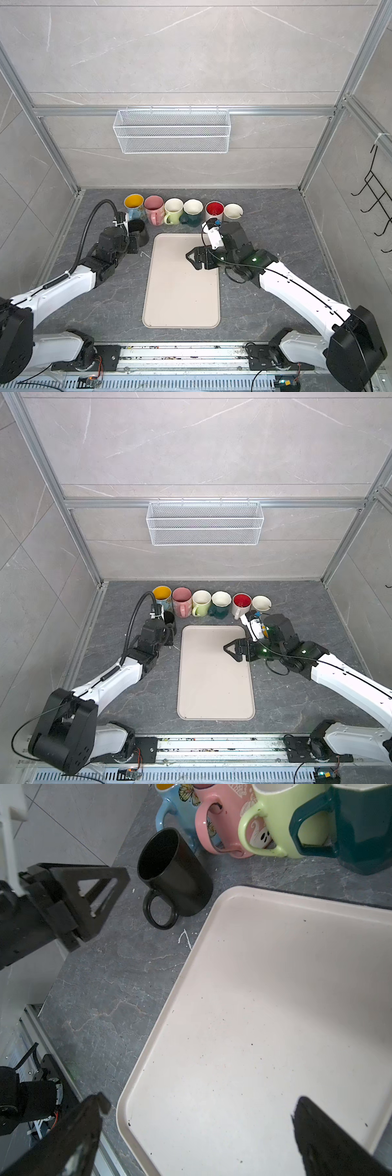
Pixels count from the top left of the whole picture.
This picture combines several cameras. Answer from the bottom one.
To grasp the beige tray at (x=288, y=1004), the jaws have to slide right.
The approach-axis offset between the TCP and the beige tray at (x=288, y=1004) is 0.153 meters.
